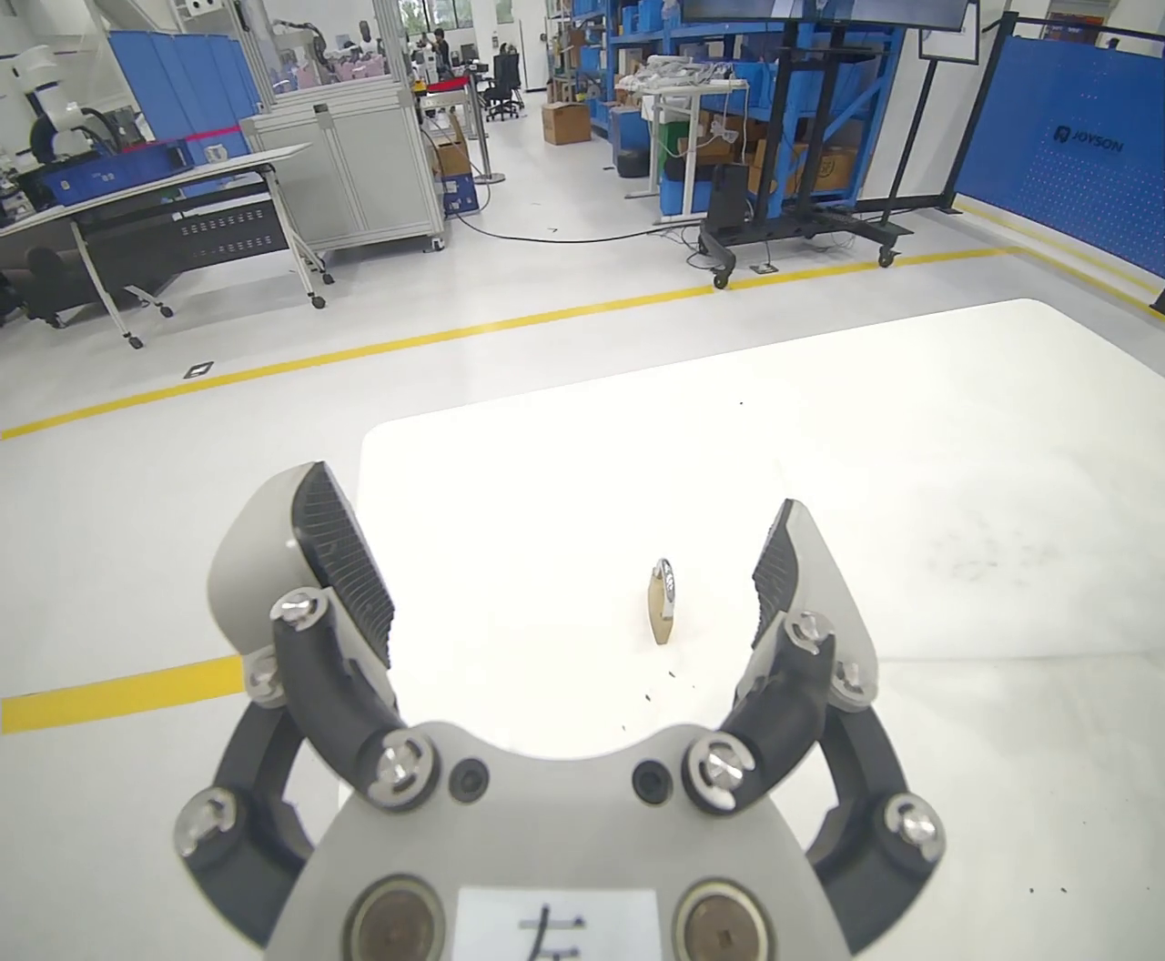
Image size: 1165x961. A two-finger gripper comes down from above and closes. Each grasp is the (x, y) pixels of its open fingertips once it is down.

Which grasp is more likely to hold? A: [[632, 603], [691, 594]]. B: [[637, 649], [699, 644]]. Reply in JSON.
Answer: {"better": "A", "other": "misses"}

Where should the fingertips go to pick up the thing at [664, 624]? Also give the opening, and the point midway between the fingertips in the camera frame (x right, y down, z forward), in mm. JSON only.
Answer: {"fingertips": [[639, 600], [684, 597]], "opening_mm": 31, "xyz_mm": [66, 82, 302]}

